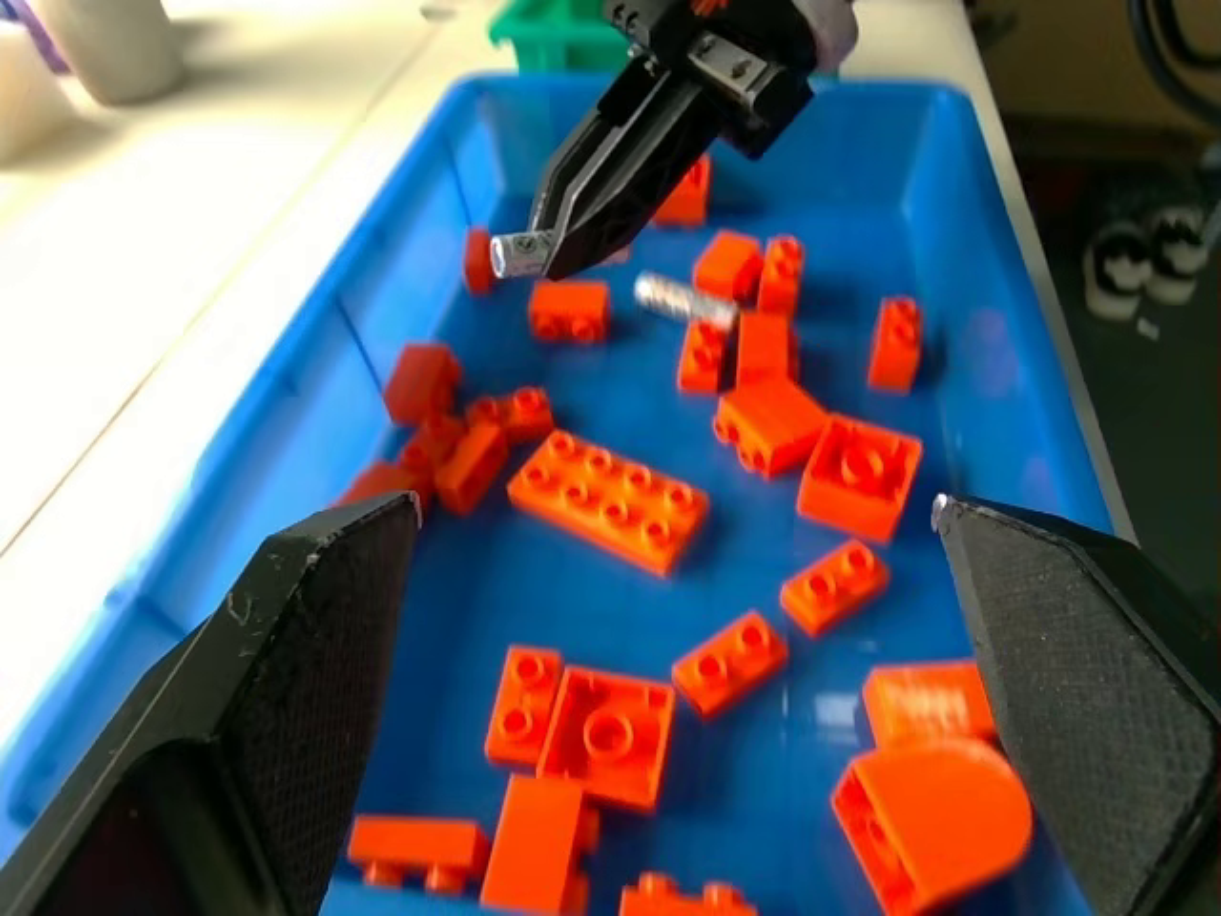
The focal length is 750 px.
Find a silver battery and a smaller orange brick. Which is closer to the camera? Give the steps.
Silver battery: pixel (668, 296), depth: about 29.4 cm
Smaller orange brick: pixel (849, 577), depth: about 21.3 cm
Compare the depths: 21.3 < 29.4
Answer: smaller orange brick
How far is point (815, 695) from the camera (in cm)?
19.9
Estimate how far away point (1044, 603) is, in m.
0.075
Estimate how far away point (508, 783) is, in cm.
18.8
